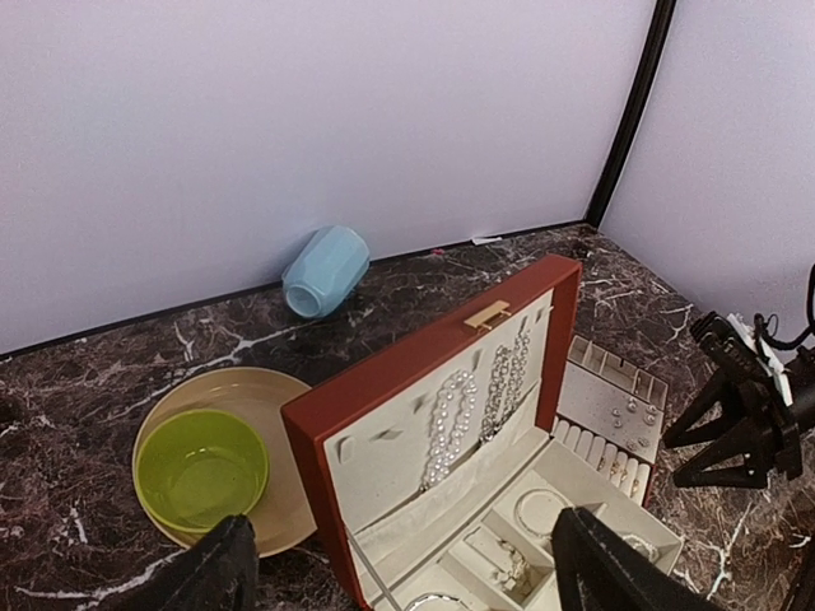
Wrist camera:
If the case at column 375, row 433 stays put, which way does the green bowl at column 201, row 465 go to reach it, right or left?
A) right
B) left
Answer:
A
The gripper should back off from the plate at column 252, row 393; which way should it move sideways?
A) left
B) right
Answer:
B
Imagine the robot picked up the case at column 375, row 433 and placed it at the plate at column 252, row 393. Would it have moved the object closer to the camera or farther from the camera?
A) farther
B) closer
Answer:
A
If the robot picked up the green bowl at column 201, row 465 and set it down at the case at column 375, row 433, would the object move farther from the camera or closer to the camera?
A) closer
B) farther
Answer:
A
